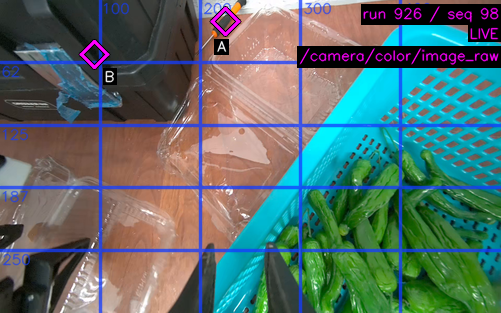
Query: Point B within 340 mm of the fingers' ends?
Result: yes
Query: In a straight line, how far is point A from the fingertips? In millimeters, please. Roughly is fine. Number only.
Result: 351
